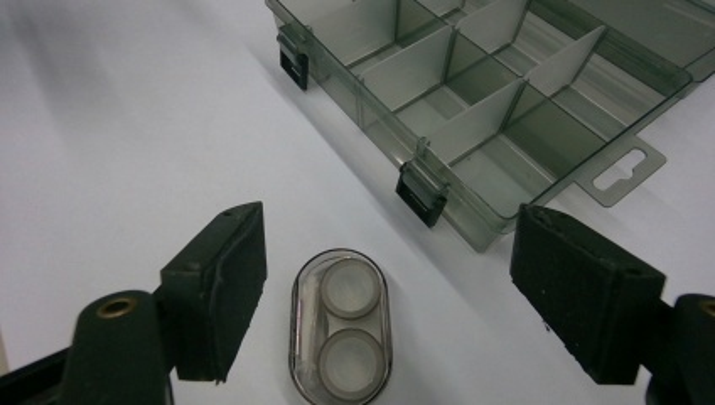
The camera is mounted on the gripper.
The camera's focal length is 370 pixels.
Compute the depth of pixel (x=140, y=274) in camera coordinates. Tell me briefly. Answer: Maybe 178 millimetres.
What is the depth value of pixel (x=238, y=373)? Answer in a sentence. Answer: Its depth is about 156 millimetres.
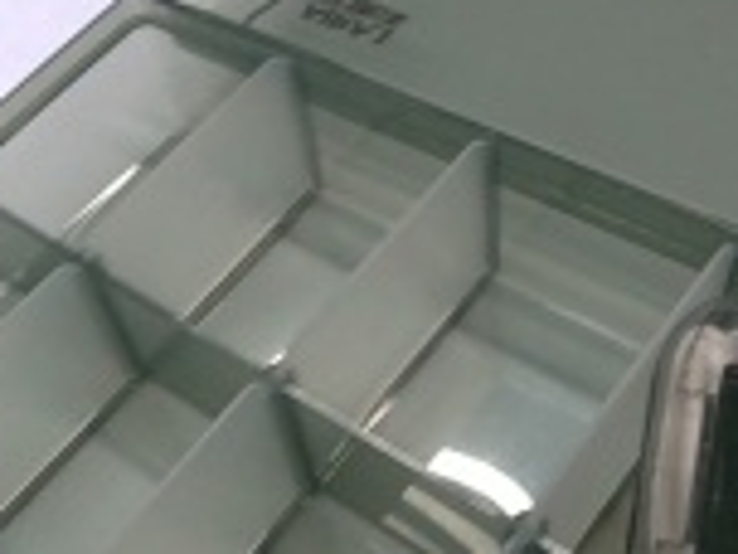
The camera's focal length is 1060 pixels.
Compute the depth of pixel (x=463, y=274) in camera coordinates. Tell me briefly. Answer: Maybe 221 millimetres.
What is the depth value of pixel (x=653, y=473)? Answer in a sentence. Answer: Its depth is about 164 millimetres.
